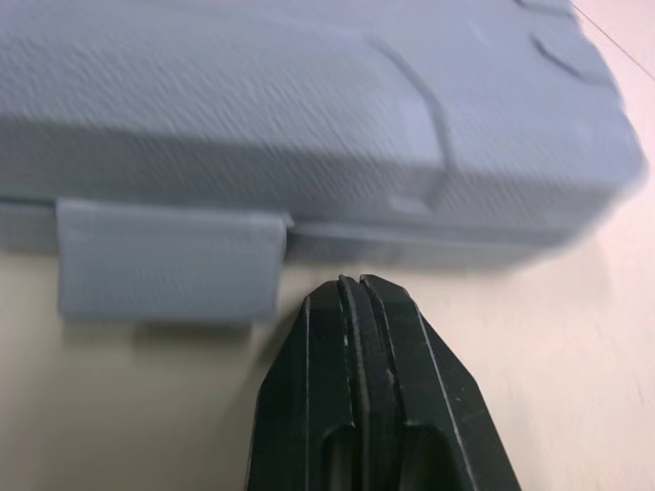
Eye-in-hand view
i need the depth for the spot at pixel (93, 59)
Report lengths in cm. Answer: 5.7 centimeters
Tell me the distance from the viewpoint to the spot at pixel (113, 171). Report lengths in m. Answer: 0.061 meters
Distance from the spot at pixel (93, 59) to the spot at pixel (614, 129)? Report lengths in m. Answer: 0.095 meters
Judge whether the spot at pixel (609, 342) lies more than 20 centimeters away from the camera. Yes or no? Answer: no
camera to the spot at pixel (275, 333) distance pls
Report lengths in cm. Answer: 8.4 centimeters
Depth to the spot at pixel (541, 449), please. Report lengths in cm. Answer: 9.4 centimeters
